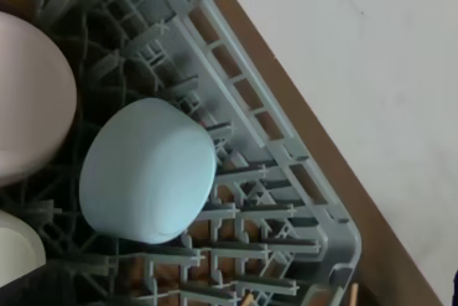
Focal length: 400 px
fingertips to the dish rack @ column 261, row 260 - 15.6 inches.
